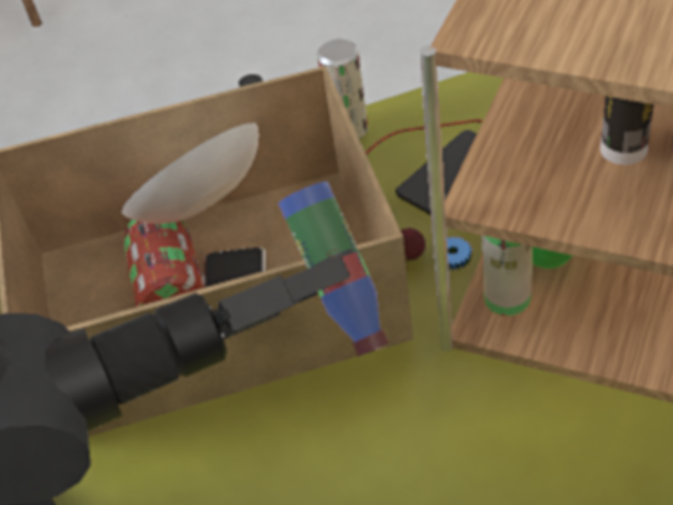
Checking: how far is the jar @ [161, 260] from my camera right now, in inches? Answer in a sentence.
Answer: Looking through the camera, the jar @ [161, 260] is about 48 inches away.
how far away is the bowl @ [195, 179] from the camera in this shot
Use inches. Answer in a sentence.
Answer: The camera depth at the bowl @ [195, 179] is 45 inches.
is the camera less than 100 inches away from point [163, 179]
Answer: yes
